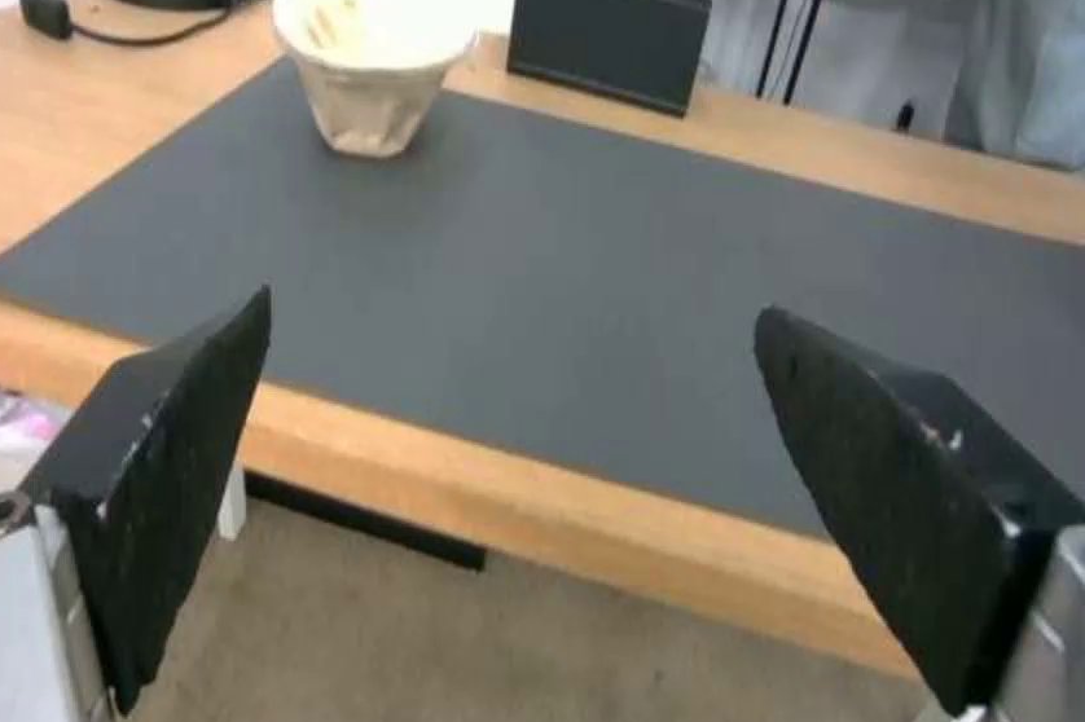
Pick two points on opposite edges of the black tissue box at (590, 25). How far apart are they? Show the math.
Real size ≈ 19.1 cm
Edge pixels: (514, 8), (700, 51)
Apparent size = √((700 − 514)² + (51 − 8)²) = 191 px
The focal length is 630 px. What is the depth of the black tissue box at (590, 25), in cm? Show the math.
Depth = focal length × real size / apparent size = 630 × 19.1 / 191 = 63.0 cm
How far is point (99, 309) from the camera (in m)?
0.28
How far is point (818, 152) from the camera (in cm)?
64.8
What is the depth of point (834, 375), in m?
0.10
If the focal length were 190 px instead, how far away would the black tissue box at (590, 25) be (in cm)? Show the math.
Depth = focal length × real size / apparent size = 190 × 19.1 / 191 = 19.0 cm
